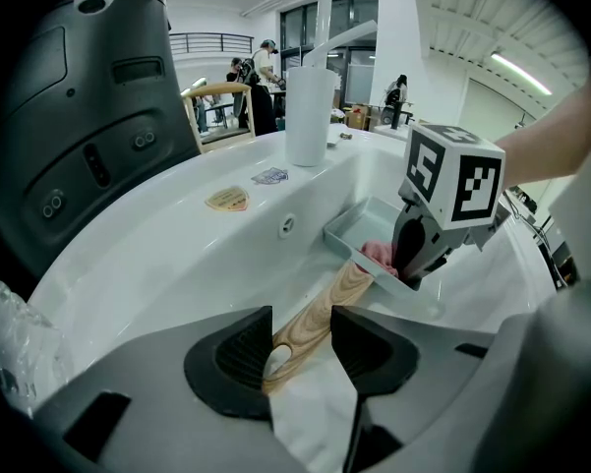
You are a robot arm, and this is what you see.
I wonder if the white cylinder seen at <309, 116> is further away from the camera than the spot at <262, 323>.
yes
In the actual world, the white cylinder seen at <309, 116> is how far from the spot at <262, 323>, in cm? Round it.
20 cm
Is the spot at <269, 269> farther from the camera than the spot at <393, 144>, or is it the other way around?
the spot at <393, 144>
How far off is the spot at <211, 244> from whoever took this picture, in cm? Round it.
10 cm
I need the actual distance from the spot at <281, 134> to the spot at <393, 144>, not the on-screen one. Use cm. Round it.
27 cm
Compute the depth of the spot at <281, 134> in camera coordinates. Use cm. Round it.
20 cm
What is the distance between the camera and the spot at <297, 250>, in cm? Round it.
19 cm
